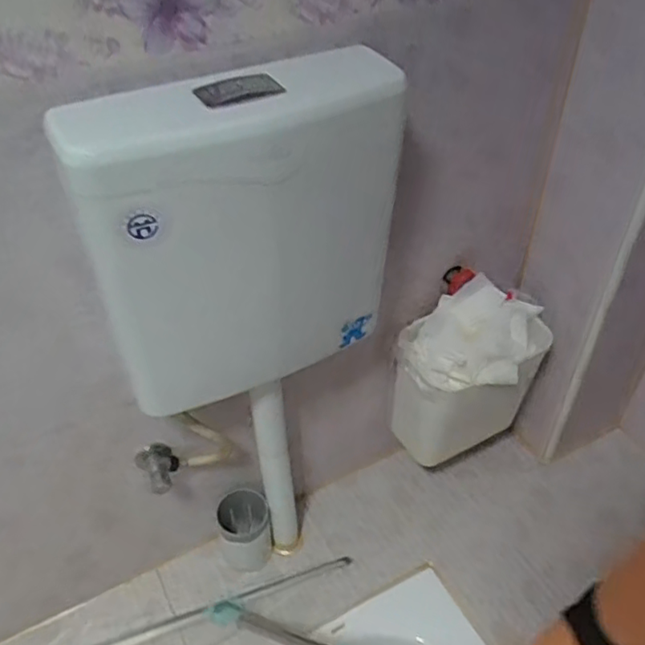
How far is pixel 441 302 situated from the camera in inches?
44.73

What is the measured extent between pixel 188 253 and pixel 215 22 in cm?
24.6

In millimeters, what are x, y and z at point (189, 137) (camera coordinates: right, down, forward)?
(-127, -177, 603)

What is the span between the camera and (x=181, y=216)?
624mm

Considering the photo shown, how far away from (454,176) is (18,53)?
0.757m

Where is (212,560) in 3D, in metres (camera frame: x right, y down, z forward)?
(-0.207, 0.447, 1.185)

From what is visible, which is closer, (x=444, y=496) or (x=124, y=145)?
(x=124, y=145)

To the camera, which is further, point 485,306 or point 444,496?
point 444,496

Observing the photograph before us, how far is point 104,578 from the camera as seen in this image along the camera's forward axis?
114.1 centimetres

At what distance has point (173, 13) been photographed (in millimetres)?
636

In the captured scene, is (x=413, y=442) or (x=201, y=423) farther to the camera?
(x=413, y=442)

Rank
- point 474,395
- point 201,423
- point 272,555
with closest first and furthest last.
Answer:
point 201,423
point 474,395
point 272,555

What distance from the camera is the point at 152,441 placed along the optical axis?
98.4 cm

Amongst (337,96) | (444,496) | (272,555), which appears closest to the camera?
(337,96)

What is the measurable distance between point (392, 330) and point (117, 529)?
23.03 inches

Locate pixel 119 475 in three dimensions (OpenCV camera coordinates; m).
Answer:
(-0.322, 0.242, 0.999)

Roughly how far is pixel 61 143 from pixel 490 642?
1011 mm

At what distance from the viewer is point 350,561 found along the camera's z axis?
3.872 ft

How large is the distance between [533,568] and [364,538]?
13.65 inches

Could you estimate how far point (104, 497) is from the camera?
1013 millimetres

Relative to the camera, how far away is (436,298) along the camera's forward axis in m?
1.132

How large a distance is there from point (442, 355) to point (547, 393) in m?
0.359

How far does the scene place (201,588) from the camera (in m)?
1.151
